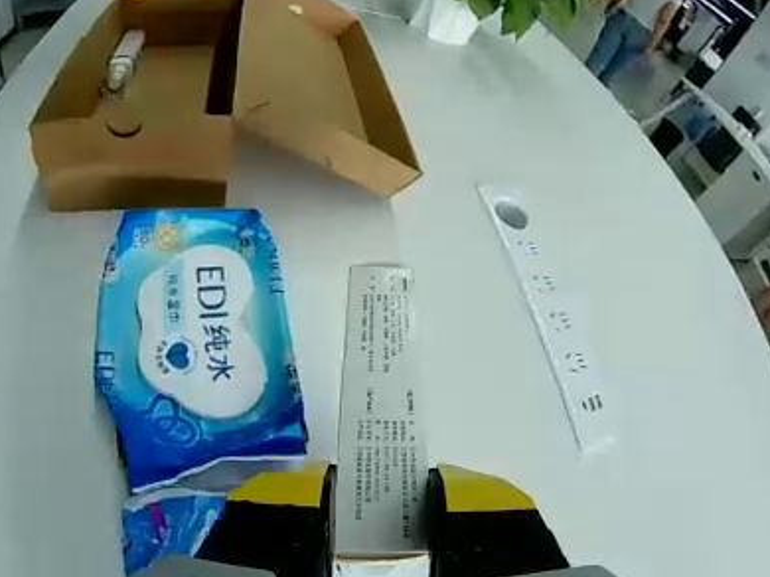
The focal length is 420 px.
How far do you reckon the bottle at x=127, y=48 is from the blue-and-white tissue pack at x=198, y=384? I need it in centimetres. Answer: The distance from the bottle at x=127, y=48 to the blue-and-white tissue pack at x=198, y=384 is 39.3 centimetres.
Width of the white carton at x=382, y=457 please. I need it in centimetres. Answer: The white carton at x=382, y=457 has a width of 2.5 centimetres.
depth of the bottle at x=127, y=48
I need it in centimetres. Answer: The bottle at x=127, y=48 lies at roughly 35.5 centimetres from the camera.
